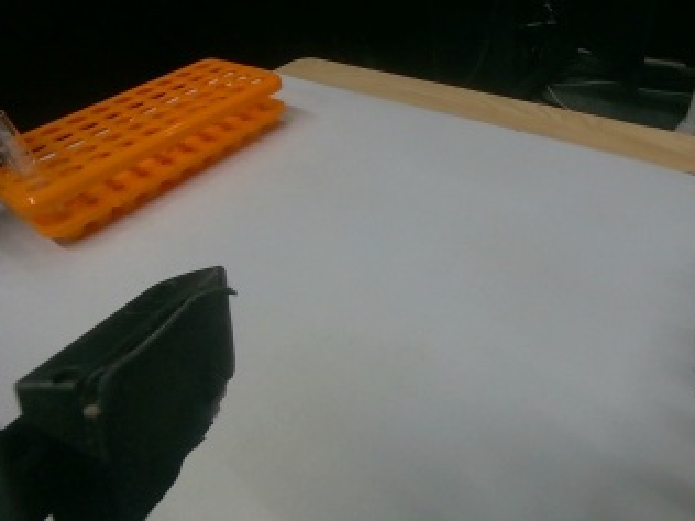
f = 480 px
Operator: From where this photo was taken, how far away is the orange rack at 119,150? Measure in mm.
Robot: It's roughly 374 millimeters from the lens.
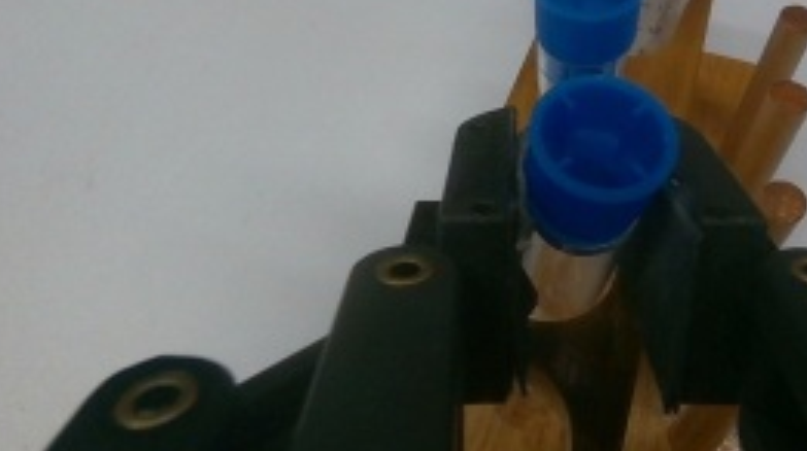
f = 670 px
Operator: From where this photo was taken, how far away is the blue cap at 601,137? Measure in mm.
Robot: It's roughly 83 millimeters from the lens.
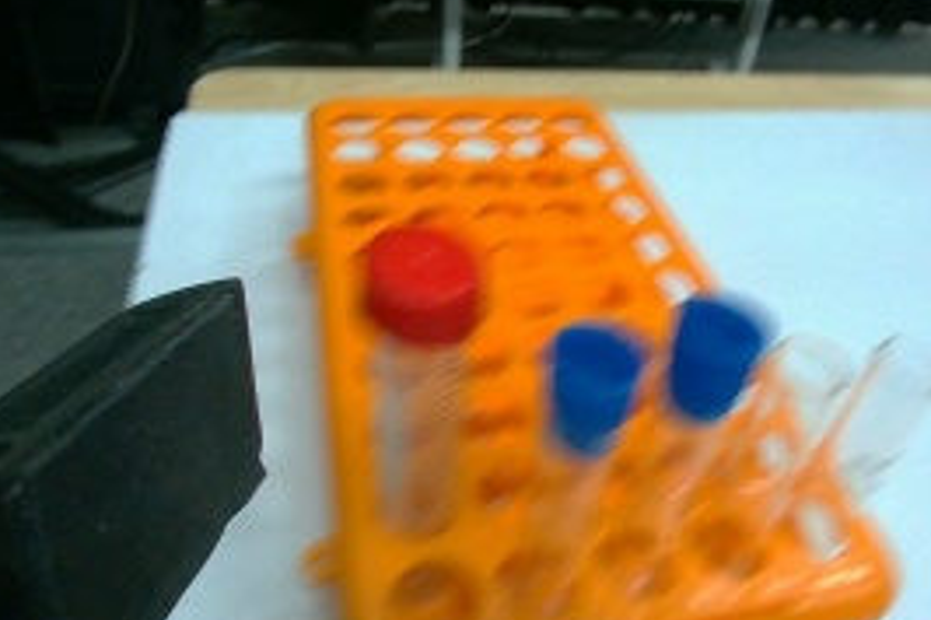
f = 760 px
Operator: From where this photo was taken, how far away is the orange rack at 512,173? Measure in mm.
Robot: It's roughly 289 millimeters from the lens.
